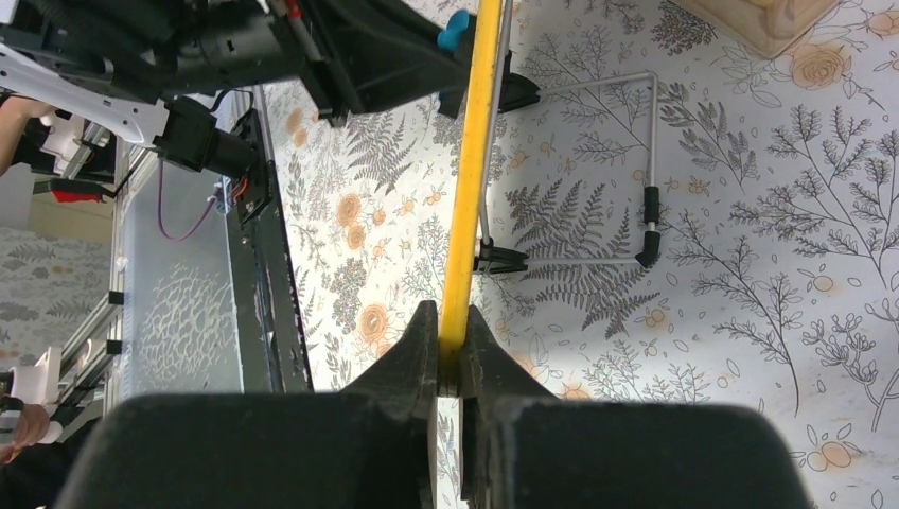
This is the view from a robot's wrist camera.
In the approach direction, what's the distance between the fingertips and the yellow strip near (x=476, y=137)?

Approximately 1.8 centimetres

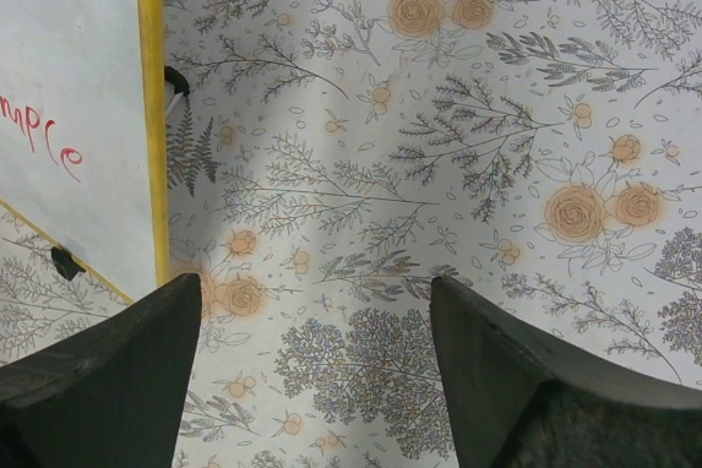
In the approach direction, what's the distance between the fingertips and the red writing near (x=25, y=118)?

Approximately 12.4 centimetres

